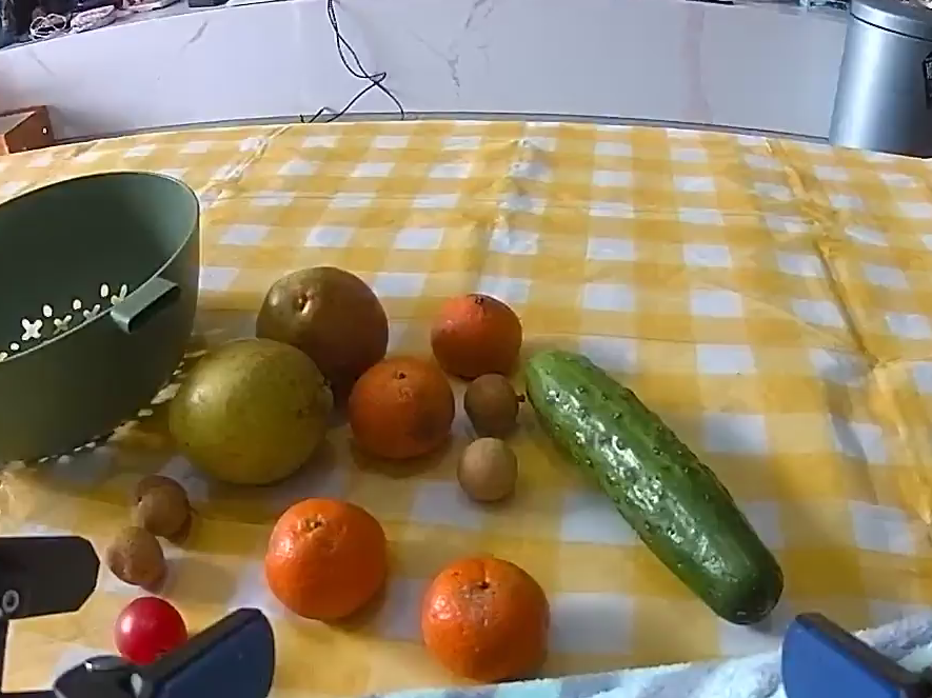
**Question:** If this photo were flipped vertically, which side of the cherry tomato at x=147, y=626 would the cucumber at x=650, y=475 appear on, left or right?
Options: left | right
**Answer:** right

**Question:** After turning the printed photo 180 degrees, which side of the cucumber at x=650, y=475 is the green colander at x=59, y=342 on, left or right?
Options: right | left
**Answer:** right

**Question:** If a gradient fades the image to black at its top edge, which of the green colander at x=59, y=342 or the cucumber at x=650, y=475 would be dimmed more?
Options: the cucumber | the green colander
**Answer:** the green colander

